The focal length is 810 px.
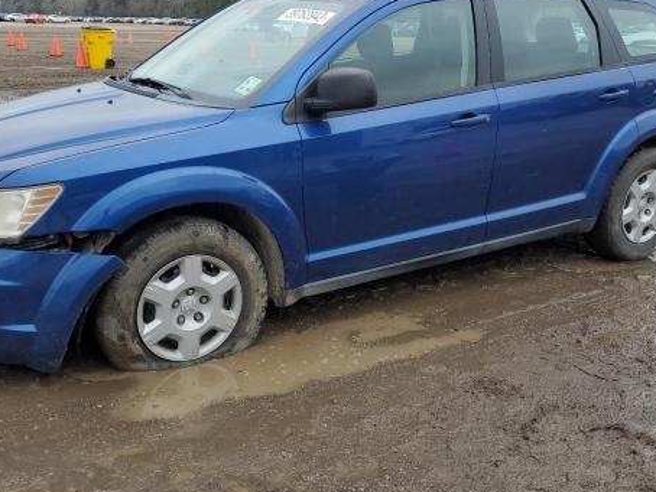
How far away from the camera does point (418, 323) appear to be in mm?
4432

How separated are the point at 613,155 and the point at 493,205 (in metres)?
0.99

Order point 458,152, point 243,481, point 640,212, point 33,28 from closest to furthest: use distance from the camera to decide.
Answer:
1. point 243,481
2. point 458,152
3. point 640,212
4. point 33,28

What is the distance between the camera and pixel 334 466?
309 centimetres

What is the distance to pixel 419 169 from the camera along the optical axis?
4213mm

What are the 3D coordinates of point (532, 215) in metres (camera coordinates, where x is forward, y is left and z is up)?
(4.85, -1.21, 0.18)

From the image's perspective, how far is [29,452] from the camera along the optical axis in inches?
123

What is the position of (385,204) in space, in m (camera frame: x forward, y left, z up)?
(4.15, -0.29, 0.21)

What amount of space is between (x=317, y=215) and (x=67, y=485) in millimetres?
1700

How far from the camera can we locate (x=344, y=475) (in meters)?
3.03

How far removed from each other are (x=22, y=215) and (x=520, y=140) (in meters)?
2.72

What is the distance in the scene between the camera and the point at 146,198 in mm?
3448

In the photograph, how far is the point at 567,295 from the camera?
493 centimetres

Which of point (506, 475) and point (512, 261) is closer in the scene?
point (506, 475)

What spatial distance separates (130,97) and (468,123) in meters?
1.80

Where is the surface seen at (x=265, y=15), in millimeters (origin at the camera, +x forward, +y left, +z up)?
(4555, 356, 1313)

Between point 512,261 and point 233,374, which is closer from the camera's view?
point 233,374

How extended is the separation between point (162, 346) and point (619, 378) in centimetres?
213

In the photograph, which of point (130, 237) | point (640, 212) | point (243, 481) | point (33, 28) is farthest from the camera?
point (33, 28)

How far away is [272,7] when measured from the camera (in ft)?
15.1

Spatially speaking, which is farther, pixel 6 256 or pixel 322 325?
pixel 322 325

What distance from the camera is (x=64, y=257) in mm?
3348

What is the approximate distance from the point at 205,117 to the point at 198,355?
1.12 metres
